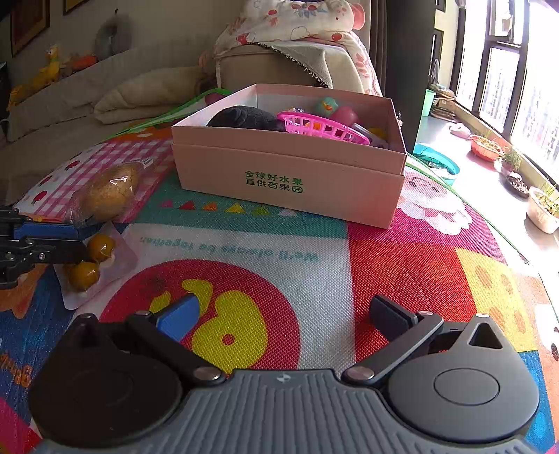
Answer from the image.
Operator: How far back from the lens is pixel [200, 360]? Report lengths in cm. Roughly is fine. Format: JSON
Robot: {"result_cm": 6}
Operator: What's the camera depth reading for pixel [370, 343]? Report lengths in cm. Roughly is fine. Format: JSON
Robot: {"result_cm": 13}
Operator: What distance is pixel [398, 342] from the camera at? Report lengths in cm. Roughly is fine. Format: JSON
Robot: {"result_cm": 7}
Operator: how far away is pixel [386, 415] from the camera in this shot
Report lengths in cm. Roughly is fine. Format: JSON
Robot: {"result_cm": 4}
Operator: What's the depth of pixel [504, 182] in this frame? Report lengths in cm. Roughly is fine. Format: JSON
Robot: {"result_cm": 137}
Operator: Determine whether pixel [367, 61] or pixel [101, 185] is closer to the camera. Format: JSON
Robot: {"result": "pixel [101, 185]"}
